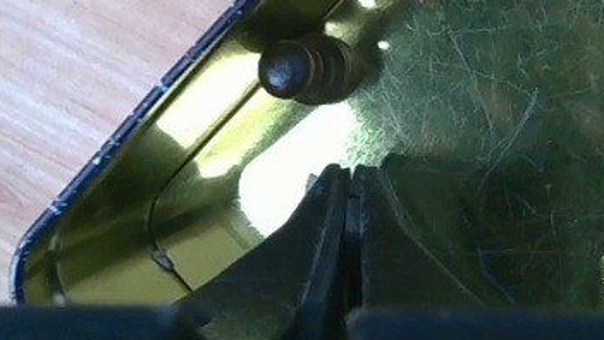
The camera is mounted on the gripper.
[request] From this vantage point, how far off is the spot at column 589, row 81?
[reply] The depth of the spot at column 589, row 81 is 14.8 cm.
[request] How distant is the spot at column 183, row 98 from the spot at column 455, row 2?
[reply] Measured in 3D, the distance from the spot at column 455, row 2 to the spot at column 183, row 98 is 6.0 cm.
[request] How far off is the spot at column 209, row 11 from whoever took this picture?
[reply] The spot at column 209, row 11 sits 17.9 cm from the camera.
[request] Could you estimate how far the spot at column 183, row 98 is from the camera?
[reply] From the lens, the spot at column 183, row 98 is about 14.0 cm away.
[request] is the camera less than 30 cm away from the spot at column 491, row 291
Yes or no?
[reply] yes
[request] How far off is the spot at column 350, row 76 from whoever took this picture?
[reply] The spot at column 350, row 76 has a depth from the camera of 15.4 cm.
